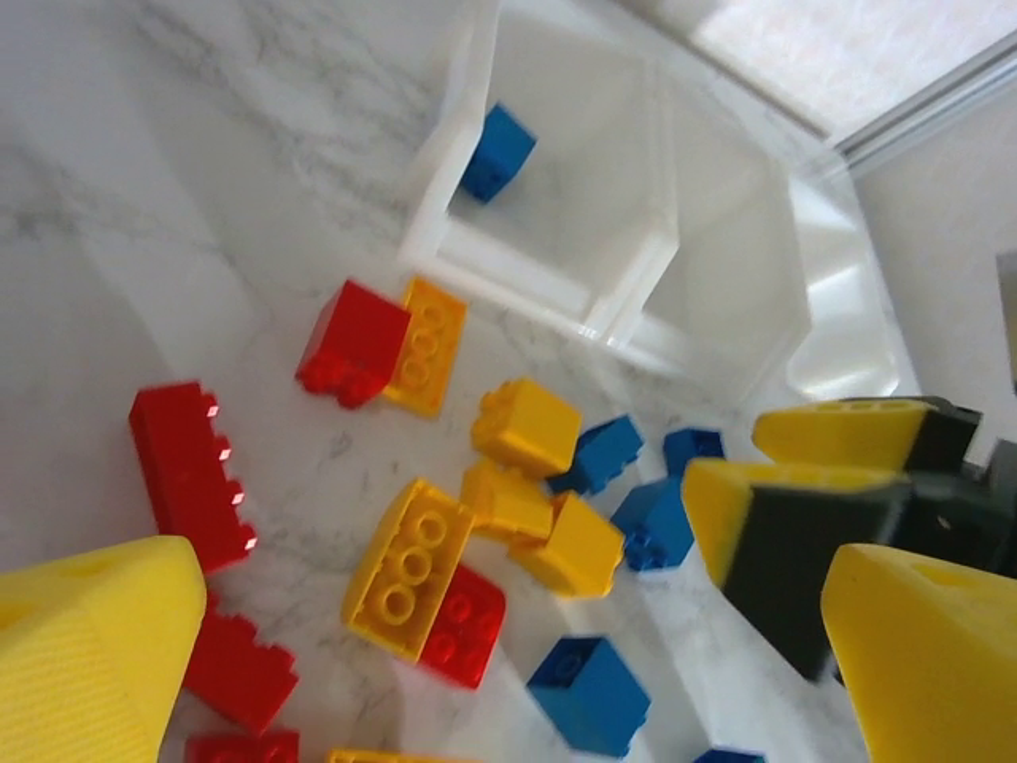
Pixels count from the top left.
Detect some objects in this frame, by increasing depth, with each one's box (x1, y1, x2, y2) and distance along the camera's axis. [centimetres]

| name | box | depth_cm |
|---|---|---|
| yellow toy brick | [682, 458, 901, 587] | 18.7 |
| red toy brick | [183, 591, 299, 736] | 19.1 |
| red toy brick | [129, 382, 256, 574] | 20.1 |
| yellow toy brick | [753, 399, 934, 471] | 23.8 |
| yellow toy brick | [342, 478, 474, 661] | 23.8 |
| red toy brick | [420, 564, 505, 690] | 24.6 |
| red toy brick | [296, 280, 412, 409] | 25.1 |
| blue toy brick | [528, 636, 650, 758] | 26.0 |
| yellow toy brick | [461, 458, 553, 542] | 26.7 |
| yellow toy brick | [510, 491, 625, 598] | 28.3 |
| yellow toy brick | [470, 378, 582, 478] | 28.7 |
| yellow toy brick | [383, 277, 467, 418] | 29.7 |
| blue toy brick | [547, 415, 644, 494] | 31.2 |
| blue toy brick | [461, 103, 536, 203] | 33.6 |

